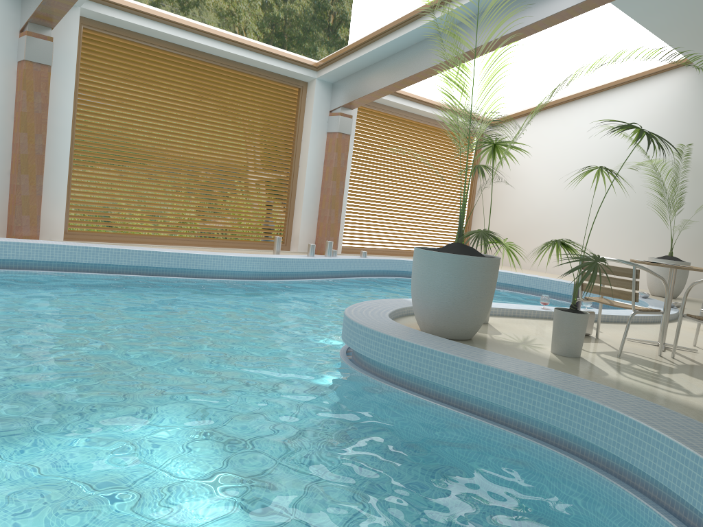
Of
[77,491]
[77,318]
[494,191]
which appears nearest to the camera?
[77,491]

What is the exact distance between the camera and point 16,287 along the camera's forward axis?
236 inches

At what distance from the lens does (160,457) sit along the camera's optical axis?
2583mm

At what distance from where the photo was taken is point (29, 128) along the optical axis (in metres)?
7.38

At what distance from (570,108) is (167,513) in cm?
1261

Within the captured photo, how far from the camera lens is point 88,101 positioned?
851 cm

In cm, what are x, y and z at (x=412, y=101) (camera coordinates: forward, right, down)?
(1226, 122, -327)

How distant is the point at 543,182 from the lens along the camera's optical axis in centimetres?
1324

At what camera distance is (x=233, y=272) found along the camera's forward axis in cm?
833

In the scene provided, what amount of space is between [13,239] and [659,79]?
441 inches

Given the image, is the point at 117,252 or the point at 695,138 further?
the point at 695,138

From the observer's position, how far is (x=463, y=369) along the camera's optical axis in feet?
11.9

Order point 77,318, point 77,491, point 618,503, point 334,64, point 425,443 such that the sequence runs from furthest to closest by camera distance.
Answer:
1. point 334,64
2. point 77,318
3. point 425,443
4. point 618,503
5. point 77,491

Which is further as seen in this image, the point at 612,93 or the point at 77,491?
the point at 612,93

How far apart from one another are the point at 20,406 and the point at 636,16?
9.36 meters

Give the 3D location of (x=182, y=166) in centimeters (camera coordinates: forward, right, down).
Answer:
(960, -267, -153)

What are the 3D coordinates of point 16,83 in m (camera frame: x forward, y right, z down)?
(7.46, -4.10, -2.21)

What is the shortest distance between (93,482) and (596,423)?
2.28m

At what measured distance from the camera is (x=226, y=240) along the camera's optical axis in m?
10.1

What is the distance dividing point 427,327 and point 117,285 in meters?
3.85

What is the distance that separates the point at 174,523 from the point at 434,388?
2.14 m

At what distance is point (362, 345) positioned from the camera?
4289mm

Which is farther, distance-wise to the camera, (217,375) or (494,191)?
(494,191)
